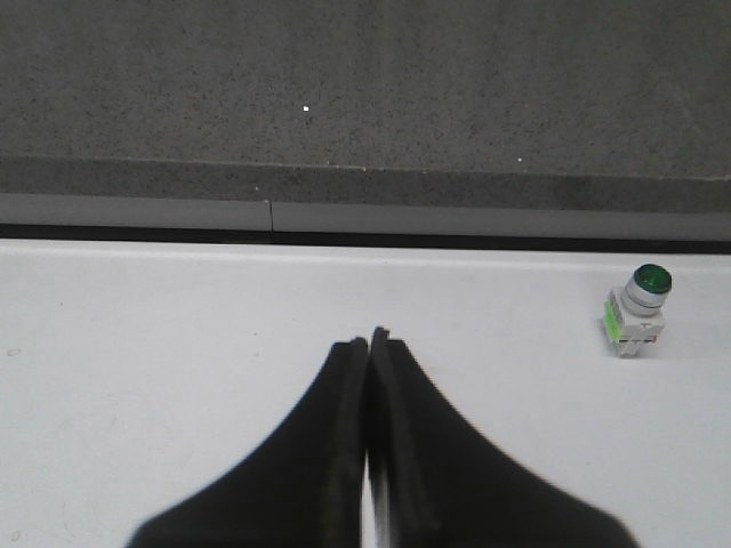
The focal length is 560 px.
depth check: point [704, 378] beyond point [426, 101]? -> No.
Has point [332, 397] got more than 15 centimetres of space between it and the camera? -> No.
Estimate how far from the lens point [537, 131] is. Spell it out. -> Forty-nine centimetres.
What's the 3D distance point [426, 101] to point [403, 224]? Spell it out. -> Twelve centimetres.
